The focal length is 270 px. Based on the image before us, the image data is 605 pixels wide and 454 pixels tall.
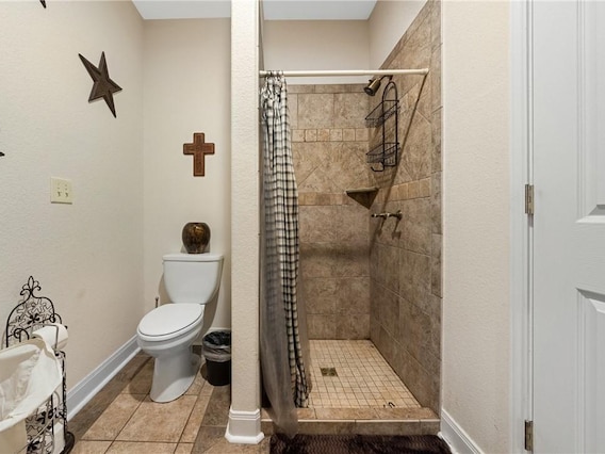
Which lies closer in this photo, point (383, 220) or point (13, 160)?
point (13, 160)

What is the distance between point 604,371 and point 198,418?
1.65 meters

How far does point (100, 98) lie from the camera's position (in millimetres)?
1678

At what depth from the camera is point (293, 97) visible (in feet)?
7.44

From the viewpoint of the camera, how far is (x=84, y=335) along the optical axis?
59.6 inches

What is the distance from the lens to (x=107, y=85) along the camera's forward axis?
67.8 inches

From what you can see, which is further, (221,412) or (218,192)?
(218,192)

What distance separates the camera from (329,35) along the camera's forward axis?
2.33 meters

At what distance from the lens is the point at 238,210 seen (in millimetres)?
1299

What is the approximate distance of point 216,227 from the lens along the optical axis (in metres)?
2.21

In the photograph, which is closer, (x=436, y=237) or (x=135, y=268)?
(x=436, y=237)

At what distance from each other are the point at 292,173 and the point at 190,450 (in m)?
1.42

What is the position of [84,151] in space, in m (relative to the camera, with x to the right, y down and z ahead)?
(-1.31, -0.45, 1.54)

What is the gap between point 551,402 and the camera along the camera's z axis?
862mm

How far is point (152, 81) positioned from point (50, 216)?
4.80 ft

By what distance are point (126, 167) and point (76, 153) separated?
0.48 m

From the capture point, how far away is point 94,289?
1610 millimetres

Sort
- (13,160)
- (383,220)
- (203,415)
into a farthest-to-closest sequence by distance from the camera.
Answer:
(383,220)
(203,415)
(13,160)

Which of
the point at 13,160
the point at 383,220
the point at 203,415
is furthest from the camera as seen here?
the point at 383,220

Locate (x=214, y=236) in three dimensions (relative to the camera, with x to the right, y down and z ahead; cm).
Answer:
(-74, 8, 221)

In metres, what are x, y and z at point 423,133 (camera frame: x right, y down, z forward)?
(0.65, -0.50, 1.49)

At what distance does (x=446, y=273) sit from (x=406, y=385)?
822 mm

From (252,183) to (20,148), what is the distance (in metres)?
1.04
